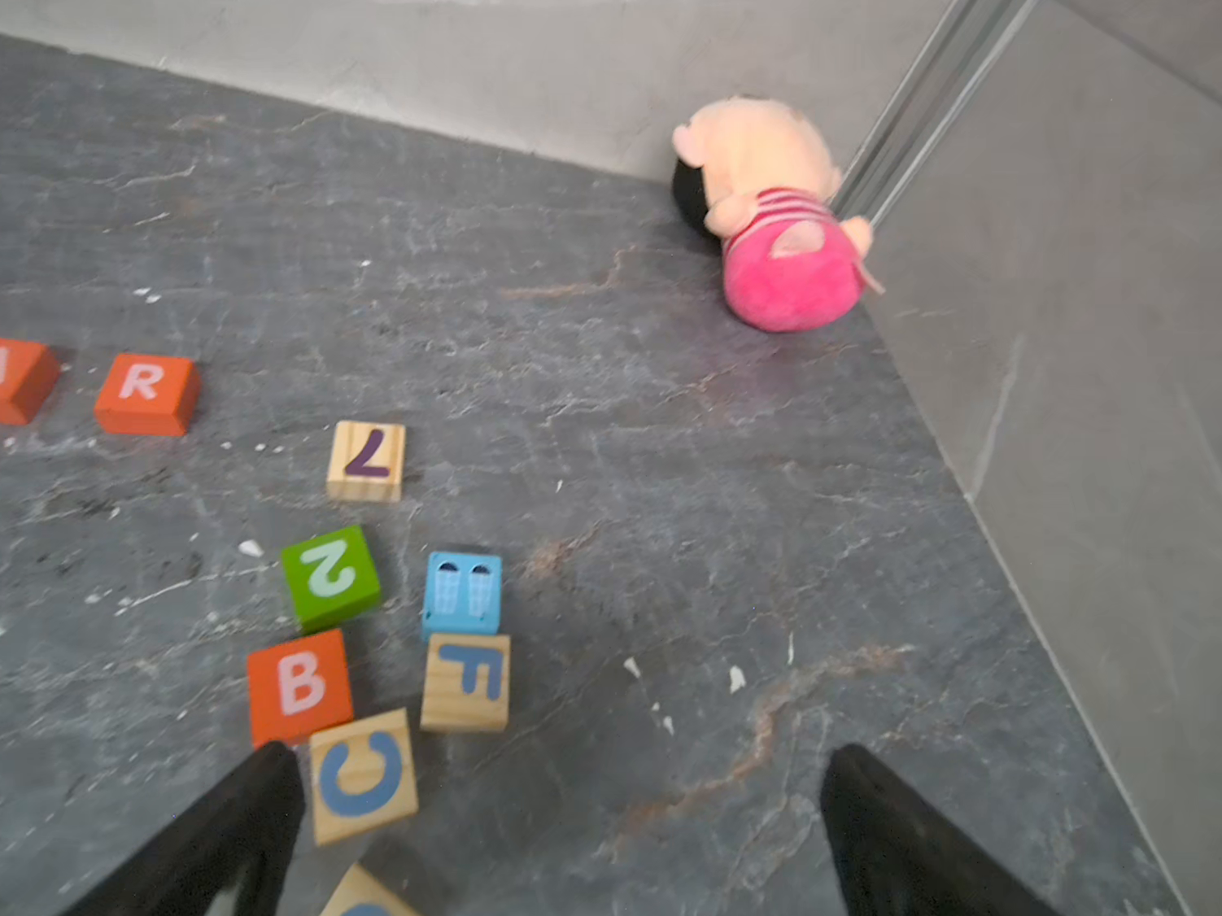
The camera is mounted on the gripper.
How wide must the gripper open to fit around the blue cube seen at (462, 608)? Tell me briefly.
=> Around 2.8 centimeters across.
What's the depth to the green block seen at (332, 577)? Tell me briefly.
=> 20.5 centimeters.
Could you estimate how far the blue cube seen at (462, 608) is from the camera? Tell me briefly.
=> Around 20.7 centimeters.
